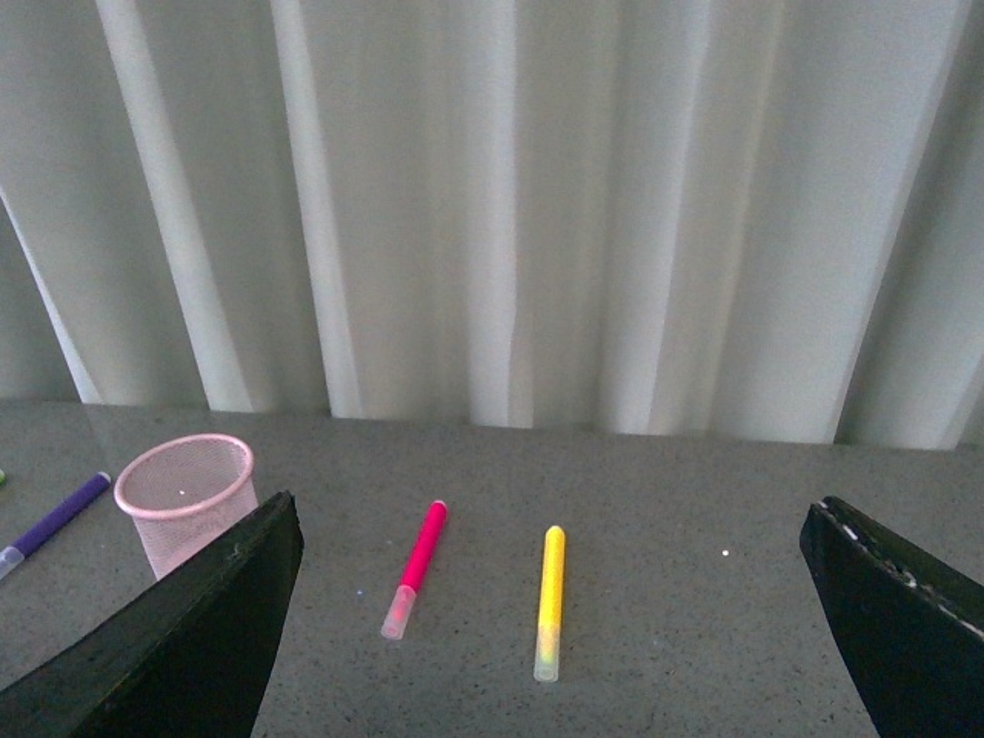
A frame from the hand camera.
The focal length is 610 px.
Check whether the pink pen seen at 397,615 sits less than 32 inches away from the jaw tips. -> yes
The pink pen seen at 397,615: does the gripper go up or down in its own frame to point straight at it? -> down
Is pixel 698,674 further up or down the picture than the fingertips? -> down
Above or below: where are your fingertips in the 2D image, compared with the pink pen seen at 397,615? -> above
